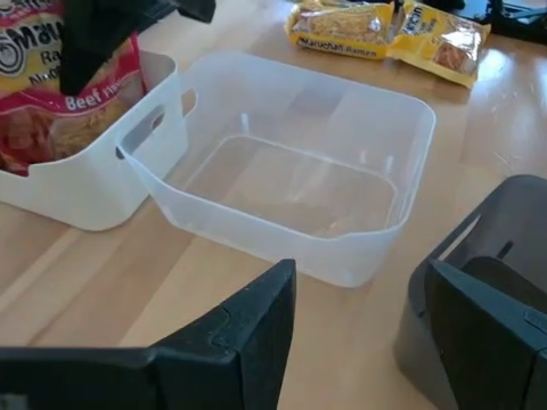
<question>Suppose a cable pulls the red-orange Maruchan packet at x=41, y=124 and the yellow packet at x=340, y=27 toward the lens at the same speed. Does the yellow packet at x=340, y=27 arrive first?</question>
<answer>no</answer>
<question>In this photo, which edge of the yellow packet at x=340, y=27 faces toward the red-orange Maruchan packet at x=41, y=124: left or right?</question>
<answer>left</answer>
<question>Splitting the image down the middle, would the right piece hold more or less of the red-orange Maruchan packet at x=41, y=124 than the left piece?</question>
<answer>less</answer>
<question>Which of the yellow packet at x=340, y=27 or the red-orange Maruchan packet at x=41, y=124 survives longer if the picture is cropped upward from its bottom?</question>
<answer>the yellow packet</answer>
